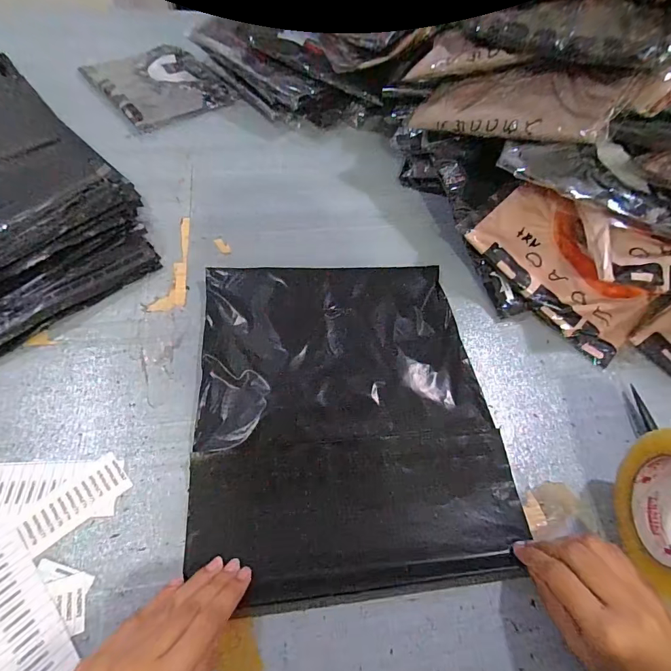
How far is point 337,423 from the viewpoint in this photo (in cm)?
35.8

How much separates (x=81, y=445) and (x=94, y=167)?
1.053 ft

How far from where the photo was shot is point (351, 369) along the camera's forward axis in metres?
0.384

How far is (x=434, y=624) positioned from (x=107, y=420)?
12.46 inches

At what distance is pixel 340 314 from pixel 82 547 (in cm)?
29.3

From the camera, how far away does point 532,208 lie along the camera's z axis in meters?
0.471

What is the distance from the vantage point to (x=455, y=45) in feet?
1.564

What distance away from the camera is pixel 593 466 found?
36.8 cm

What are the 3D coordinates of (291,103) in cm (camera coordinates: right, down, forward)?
(-6.9, -36.7, 62.6)

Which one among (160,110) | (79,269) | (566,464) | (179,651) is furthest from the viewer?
(160,110)

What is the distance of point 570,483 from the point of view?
358 mm

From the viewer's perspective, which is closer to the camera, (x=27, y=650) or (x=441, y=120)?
(x=27, y=650)

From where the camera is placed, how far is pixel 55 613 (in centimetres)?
27.6

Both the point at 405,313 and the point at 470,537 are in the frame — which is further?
the point at 405,313

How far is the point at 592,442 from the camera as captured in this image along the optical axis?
0.383 metres

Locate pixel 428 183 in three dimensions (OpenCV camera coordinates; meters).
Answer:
(0.135, -0.221, 0.572)

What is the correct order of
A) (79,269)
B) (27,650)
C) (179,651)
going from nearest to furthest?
(179,651)
(27,650)
(79,269)

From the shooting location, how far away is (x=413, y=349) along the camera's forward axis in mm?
401

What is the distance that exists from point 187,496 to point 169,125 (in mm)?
556

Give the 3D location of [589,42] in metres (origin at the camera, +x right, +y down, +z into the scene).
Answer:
(0.240, -0.277, 0.374)

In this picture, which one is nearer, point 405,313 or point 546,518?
point 546,518

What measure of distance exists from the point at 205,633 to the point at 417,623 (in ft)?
0.493

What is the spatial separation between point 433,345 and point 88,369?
0.343 metres
